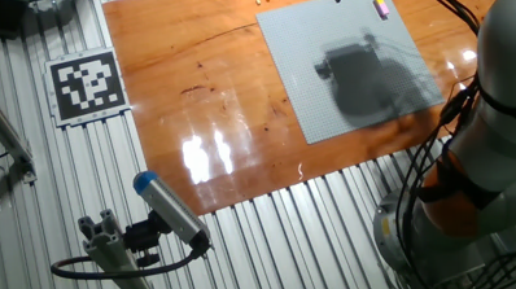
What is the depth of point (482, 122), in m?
0.87
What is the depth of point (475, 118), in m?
0.89
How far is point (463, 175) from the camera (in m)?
0.92
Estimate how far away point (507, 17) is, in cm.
71.7
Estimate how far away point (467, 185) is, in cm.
91.4
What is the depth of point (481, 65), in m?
0.78
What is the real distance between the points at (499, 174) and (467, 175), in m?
0.05
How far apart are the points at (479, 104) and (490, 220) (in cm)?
20.5
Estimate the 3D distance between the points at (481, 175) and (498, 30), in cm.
27.6
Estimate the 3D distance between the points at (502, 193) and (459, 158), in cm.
8.0
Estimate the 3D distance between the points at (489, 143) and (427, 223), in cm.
19.7
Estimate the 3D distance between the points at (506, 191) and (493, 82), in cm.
22.5
